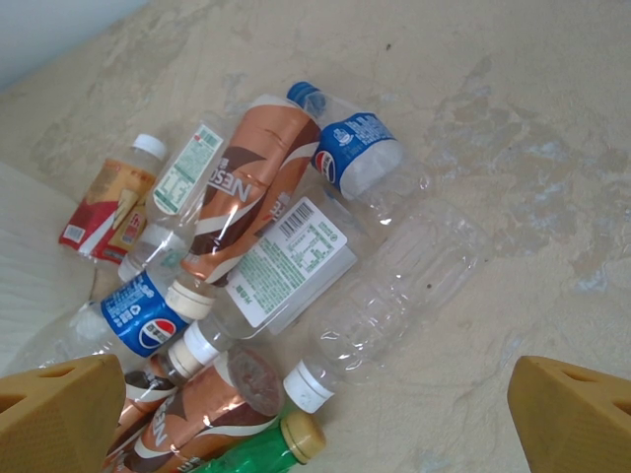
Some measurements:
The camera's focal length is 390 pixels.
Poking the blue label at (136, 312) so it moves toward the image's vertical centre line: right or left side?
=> Left
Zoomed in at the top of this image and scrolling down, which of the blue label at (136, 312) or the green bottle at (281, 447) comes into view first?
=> The blue label
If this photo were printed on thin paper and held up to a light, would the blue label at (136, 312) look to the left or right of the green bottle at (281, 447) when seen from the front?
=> Left
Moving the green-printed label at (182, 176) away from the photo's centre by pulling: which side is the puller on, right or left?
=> Left
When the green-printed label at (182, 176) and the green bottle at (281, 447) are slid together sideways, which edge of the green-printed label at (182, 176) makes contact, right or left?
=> Right
